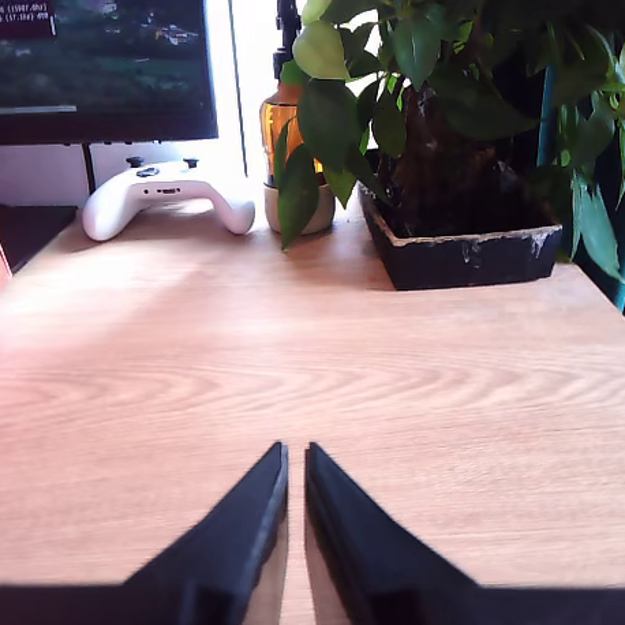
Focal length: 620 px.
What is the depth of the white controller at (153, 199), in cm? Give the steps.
Physical size ≈ 15.2 cm
Edge pixels: (87, 203), (251, 195)
Size in the image = √((251 − 87)² + (203 − 195)²) = 164 px
Depth = focal length × physical size / size in the image = 620 × 15.2 / 164 = 57.5 cm
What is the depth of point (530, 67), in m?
0.42
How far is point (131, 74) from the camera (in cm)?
42.1
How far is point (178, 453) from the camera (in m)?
0.32
